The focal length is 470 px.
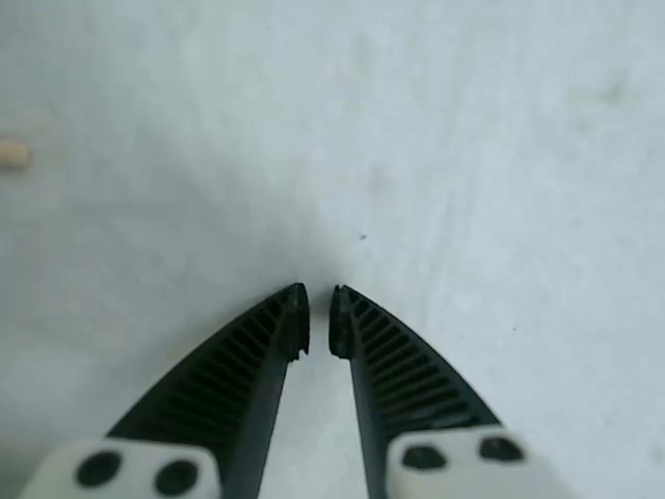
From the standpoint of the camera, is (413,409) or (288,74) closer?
(413,409)

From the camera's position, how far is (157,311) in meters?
0.139

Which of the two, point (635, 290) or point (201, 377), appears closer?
point (201, 377)

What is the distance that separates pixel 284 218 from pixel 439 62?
0.217 feet

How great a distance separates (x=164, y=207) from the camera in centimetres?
13.3

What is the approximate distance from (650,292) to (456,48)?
12.3 cm

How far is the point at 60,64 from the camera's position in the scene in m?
0.120

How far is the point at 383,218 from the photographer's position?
5.86 inches

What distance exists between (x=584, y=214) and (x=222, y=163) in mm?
124

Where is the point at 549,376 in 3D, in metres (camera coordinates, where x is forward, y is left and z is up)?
(0.183, -0.080, -0.049)

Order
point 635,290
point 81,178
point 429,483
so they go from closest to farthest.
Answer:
1. point 429,483
2. point 81,178
3. point 635,290

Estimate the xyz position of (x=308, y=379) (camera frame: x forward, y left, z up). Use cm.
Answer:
(15.7, 1.2, -4.4)

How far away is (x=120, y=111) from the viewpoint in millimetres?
125

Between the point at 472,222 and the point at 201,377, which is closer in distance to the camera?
the point at 201,377

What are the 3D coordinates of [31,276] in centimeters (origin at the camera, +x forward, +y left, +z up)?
(12.9, 8.6, -0.7)

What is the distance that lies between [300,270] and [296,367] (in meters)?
0.033

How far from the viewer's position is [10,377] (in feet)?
0.439

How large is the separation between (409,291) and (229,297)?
59 mm

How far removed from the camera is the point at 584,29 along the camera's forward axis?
15.0cm

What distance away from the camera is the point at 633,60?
157 mm

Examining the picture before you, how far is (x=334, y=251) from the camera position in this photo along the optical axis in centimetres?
14.7

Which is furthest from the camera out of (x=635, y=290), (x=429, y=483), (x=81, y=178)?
(x=635, y=290)
